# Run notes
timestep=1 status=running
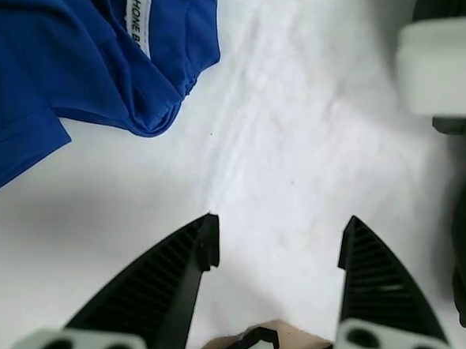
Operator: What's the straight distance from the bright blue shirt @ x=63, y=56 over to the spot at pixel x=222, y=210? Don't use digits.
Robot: four inches
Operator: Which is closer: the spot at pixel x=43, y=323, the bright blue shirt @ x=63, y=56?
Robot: the bright blue shirt @ x=63, y=56
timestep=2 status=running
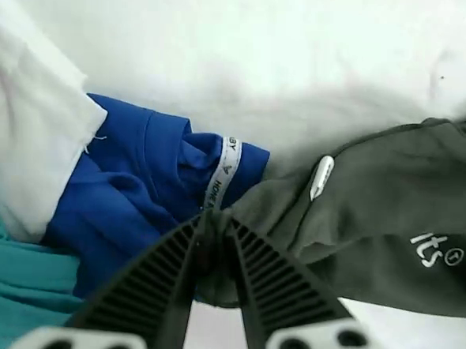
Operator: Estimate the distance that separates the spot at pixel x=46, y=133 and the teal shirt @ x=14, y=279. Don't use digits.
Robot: three inches
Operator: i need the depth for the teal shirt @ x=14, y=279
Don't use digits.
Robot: seven inches
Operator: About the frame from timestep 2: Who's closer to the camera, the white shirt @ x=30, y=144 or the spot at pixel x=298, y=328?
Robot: the spot at pixel x=298, y=328
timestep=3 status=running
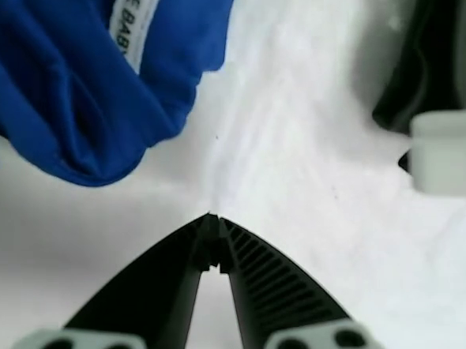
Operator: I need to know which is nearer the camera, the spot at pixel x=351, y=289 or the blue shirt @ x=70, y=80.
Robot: the blue shirt @ x=70, y=80
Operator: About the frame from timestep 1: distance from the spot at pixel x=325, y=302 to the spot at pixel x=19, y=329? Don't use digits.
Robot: eight inches
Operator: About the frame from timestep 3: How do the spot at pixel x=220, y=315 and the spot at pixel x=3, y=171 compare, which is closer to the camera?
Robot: the spot at pixel x=3, y=171
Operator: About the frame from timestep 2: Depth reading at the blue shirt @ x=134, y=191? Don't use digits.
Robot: seven inches
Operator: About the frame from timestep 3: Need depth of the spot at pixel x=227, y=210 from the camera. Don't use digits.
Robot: six inches
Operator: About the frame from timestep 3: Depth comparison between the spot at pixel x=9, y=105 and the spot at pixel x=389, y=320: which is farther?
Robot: the spot at pixel x=389, y=320
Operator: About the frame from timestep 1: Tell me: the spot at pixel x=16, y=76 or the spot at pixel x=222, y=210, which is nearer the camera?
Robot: the spot at pixel x=16, y=76
